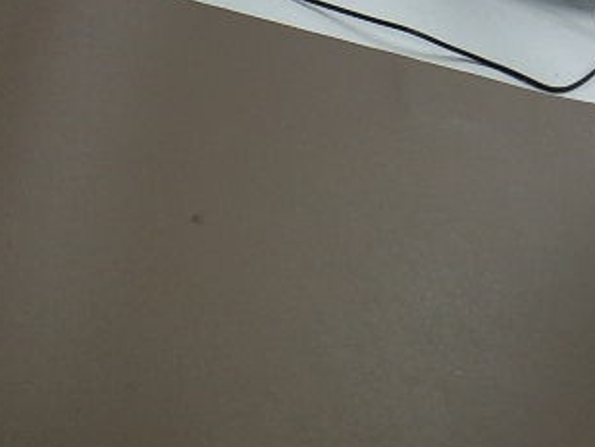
Input: Please identify which of the surface at (536, 72) and the surface at (181, 247) is nearest the camera.
Output: The surface at (181, 247) is closer.
Input: Please identify which of the surface at (520, 124) and the surface at (104, 87) is nearest the camera.
Output: The surface at (104, 87) is closer.
Input: How far does the camera sit from the surface at (497, 259)?
Output: Around 34.2 cm.
Input: From the camera, how far is the surface at (218, 120)?
Output: Estimated at 34.6 cm.
Input: I need the actual distance from the surface at (104, 87) to the surface at (181, 247), not the on-screen one.
Output: That's roughly 7.6 cm.
Input: Compute the depth of the surface at (567, 307) in camera coordinates.
Output: Looks like 33.7 cm.
Input: What is the Euclidean distance between the surface at (567, 307) and the surface at (497, 259)?
Output: 3.2 cm or so.
